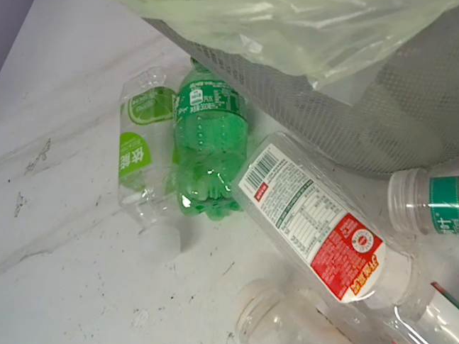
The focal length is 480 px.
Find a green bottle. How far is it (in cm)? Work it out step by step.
Pixel: (212, 118)
Edges: (174, 138), (247, 142)
Apparent span = sqrt((247 - 174)^2 + (142 - 138)^2) = 73 px
True span: about 6.0 cm
Distance from the camera = focal length * true span / apparent span = 480 * 6.0 / 73 = 39.5 cm
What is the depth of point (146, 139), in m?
0.414
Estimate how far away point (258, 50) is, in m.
0.163
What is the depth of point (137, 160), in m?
0.407
